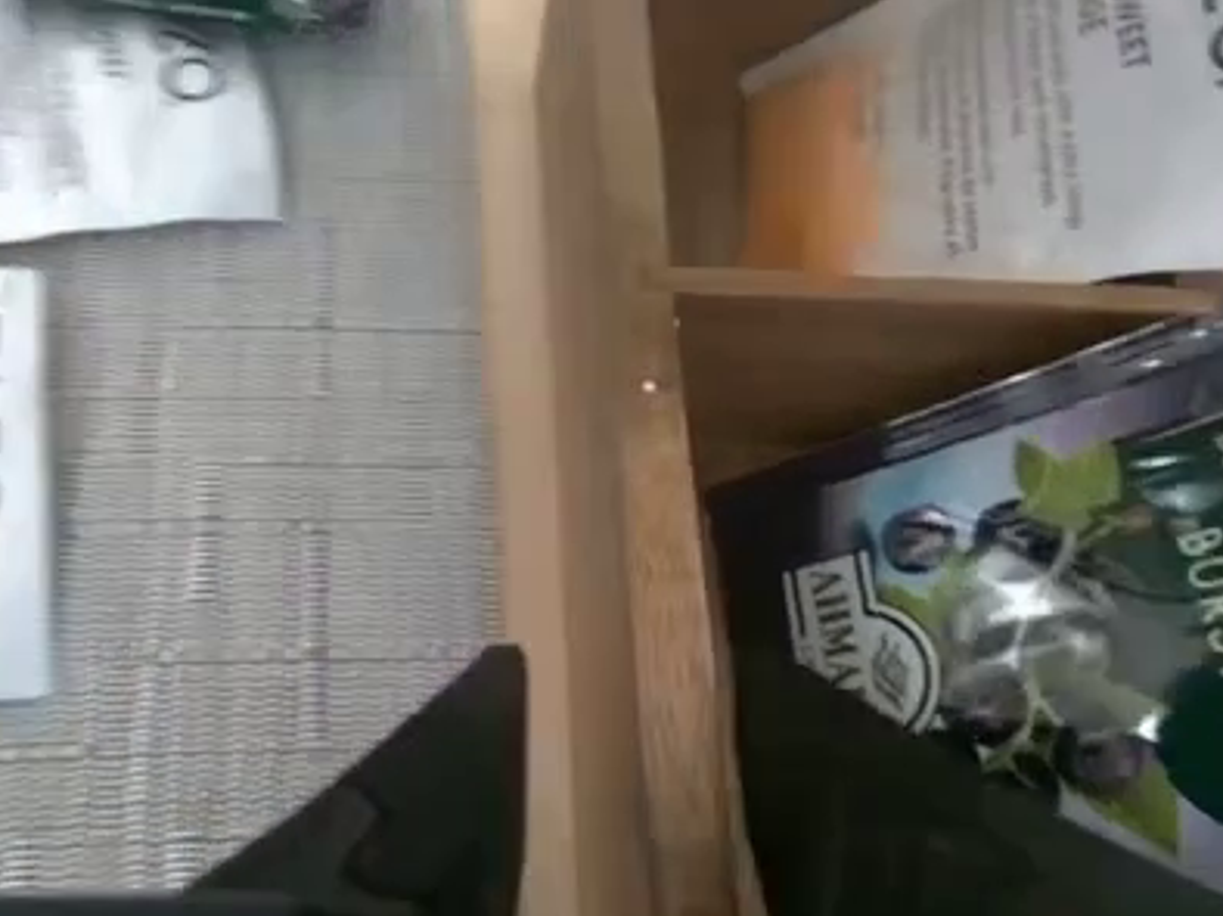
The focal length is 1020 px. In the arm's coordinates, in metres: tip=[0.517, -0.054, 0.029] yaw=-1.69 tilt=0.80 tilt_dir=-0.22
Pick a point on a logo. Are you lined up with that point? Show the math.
Logo: at (858, 641)
Going straight down, the gripper lands at: (624, 727)
Offset right in the picture ≈ 0.030 m
Offset up in the picture ≈ 0.012 m
Picture right, in the arm's axes = (cos(yaw), sin(yaw)) = (cos(-1.69), sin(-1.69)) = (-0.119, -0.993)
Picture up, in the arm's axes = (-sin(yaw), cos(yaw)) = (0.993, -0.119)
Move = offset right × picture right + offset up × picture up = 0.030 × (-0.119, -0.993) + 0.012 × (0.993, -0.119) = (0.008, -0.031) m
Goal = tip + move = (0.517, -0.054) + (0.008, -0.031) = (0.525, -0.085) m
Length of the move = √(0.008² + (-0.031)²) = 0.032 m
Lined up (within 0.02 m)? 0.032 ≥ 0.02, so no
